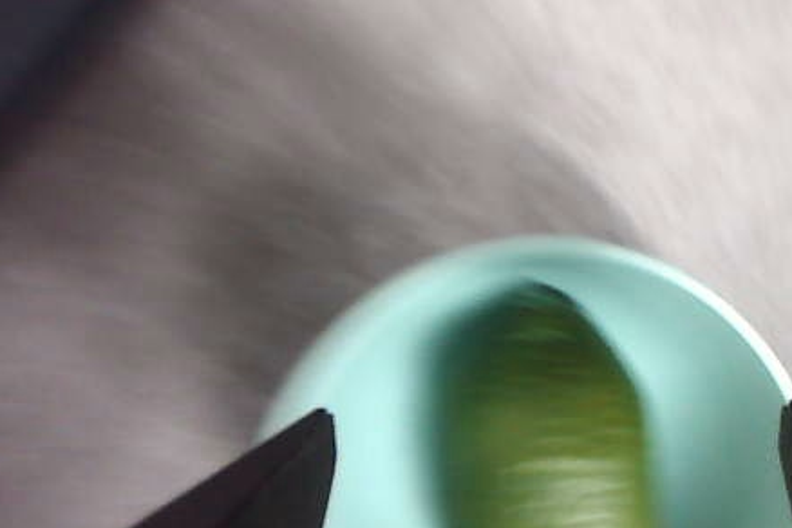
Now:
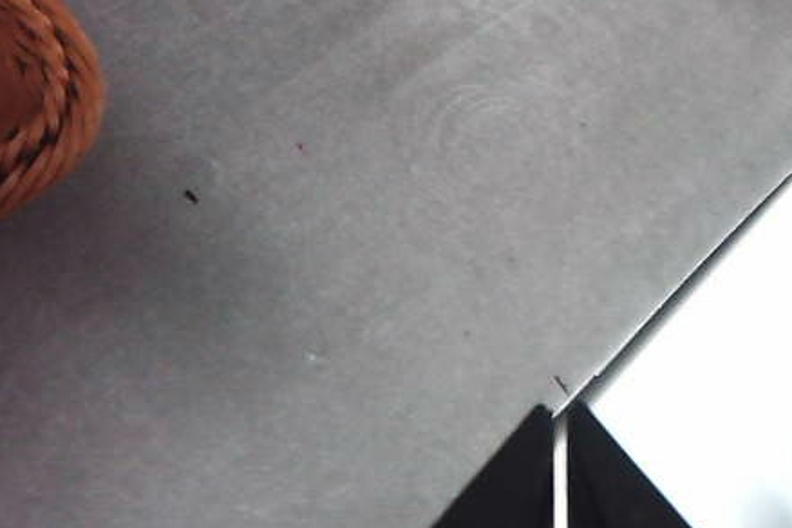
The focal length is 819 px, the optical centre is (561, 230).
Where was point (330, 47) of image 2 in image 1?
[179, 366]
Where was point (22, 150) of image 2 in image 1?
out of view
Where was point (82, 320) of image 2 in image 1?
out of view
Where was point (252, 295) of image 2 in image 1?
out of view
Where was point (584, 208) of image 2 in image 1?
hidden
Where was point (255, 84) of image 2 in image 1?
[77, 466]
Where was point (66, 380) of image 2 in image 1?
out of view
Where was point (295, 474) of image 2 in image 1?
out of view
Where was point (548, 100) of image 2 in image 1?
hidden
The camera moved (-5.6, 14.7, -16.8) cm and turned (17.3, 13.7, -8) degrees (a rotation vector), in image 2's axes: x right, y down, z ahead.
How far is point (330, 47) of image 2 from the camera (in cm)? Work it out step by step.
In image 1: (179, 366)
Lens distortion: small
Corrected for the turn = (179, 366) rotated by (-17.3, -13.7, 8) degrees = (-197, 603)
Shift in y = 603 − 47 = 556 px
Pixels from centre = 603 − 230 = 373 px
Depth = (focal length × move down − pixels from centre × move ahead) ÷ shift = (819 × 14.7 − 373 × (-16.8)) ÷ 556 = (12039.3 − (-6266.4)) ÷ 556 = 18305.7 ÷ 556 = 32.9 cm
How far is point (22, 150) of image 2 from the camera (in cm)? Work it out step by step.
In image 1: out of view, so can't triangulate
Depth by eye ≈ 21.7 cm
